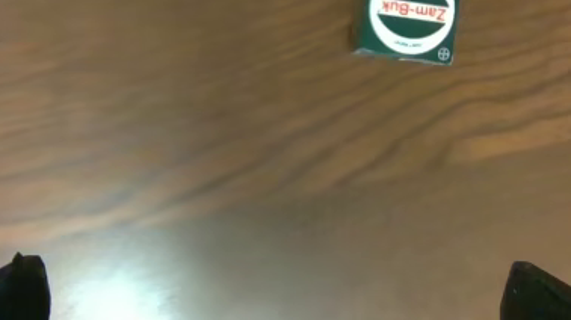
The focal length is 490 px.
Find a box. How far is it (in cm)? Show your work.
Location: (407, 20)
Opposite edges: (360, 4), (457, 17)
Apparent span = √((457 − 360)² + (17 − 4)²) = 98 px
Physical span ≈ 6.3 cm
Distance = focal length × physical span / apparent span = 490 × 6.3 / 98 = 31.5 cm
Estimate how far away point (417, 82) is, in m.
0.341
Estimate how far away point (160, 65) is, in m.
0.325
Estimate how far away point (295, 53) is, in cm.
33.2
